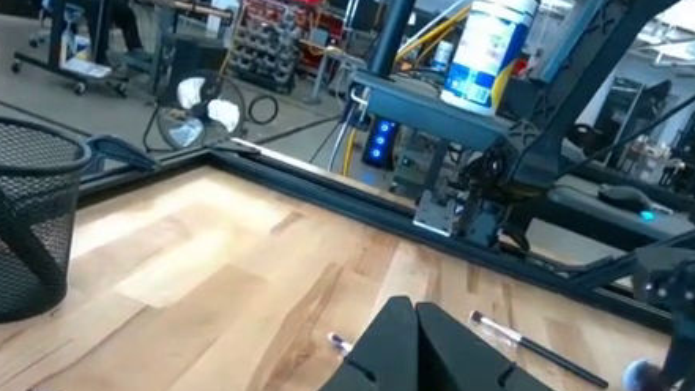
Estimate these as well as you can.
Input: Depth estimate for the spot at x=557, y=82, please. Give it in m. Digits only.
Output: 0.557
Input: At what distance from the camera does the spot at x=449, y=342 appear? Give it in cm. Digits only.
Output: 8.1
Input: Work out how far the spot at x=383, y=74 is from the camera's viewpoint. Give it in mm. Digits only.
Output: 1027
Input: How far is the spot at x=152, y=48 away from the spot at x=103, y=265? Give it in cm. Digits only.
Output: 430.3
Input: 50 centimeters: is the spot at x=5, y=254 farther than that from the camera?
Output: Nope.
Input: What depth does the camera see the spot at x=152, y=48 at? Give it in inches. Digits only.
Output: 168.1
